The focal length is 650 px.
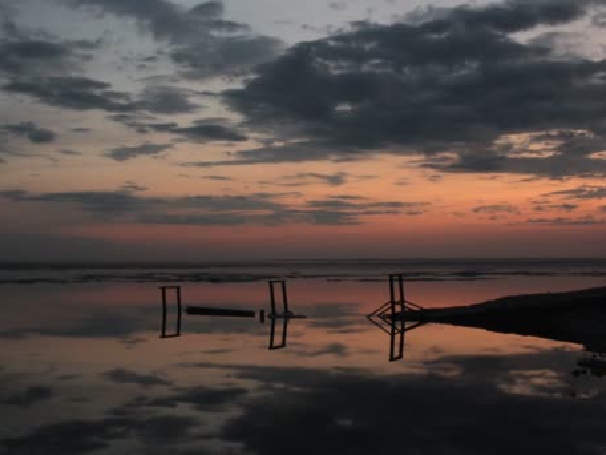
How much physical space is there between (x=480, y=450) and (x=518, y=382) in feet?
26.4

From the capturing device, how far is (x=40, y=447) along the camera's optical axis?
539 inches

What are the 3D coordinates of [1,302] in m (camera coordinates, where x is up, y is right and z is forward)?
(-5.92, -23.69, 50.58)

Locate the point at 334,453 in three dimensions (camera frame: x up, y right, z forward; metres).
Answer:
(-4.66, 0.64, 13.38)

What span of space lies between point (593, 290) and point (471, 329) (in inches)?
698

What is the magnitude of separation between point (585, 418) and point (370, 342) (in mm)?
15046

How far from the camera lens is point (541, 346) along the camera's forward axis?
29134 millimetres

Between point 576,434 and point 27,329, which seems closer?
point 576,434

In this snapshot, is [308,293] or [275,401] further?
[308,293]

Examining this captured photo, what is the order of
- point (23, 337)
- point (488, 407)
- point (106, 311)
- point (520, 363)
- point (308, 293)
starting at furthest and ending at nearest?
point (308, 293), point (106, 311), point (23, 337), point (520, 363), point (488, 407)

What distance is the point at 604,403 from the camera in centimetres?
1754

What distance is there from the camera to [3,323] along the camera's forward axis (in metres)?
36.2

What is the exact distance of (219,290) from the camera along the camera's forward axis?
229ft

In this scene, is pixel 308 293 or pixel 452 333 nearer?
pixel 452 333

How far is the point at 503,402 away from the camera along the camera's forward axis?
18022mm

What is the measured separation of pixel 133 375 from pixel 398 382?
347 inches

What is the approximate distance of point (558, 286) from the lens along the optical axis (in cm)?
7456

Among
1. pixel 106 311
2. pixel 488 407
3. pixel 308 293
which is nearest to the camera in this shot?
pixel 488 407

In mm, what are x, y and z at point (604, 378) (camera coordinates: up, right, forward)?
(-4883, 9731, 21028)

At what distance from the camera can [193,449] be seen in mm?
13604

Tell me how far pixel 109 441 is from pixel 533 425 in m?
9.84

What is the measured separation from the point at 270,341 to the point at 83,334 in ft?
30.7

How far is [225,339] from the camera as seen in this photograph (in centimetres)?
3170
